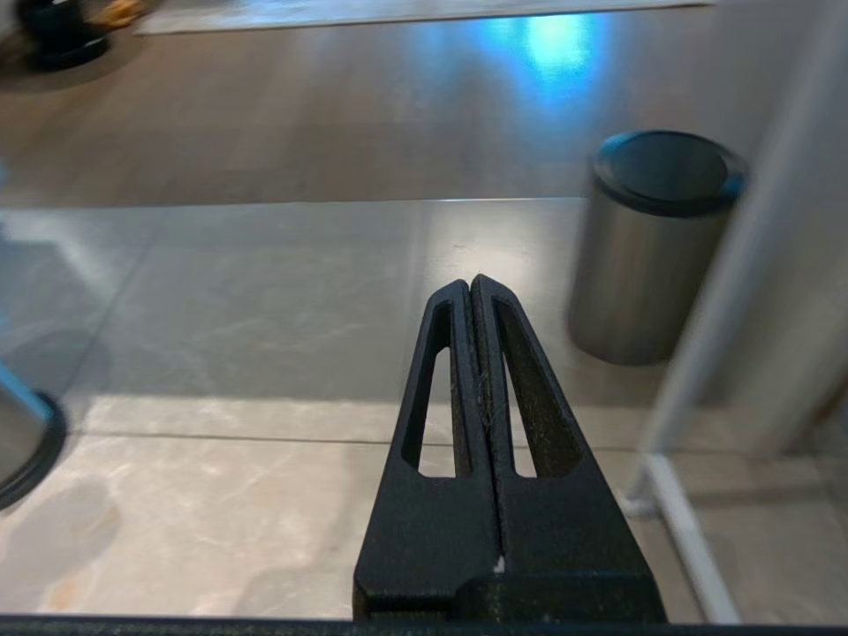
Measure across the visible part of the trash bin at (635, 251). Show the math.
Physical size ≈ 35.6 cm
Endpoints: (593, 354), (685, 133)
Apparent size = √((685 − 593)² + (354 − 133)²) = 239 px
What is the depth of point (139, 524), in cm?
80.2
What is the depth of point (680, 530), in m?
0.589
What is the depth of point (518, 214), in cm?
118.5
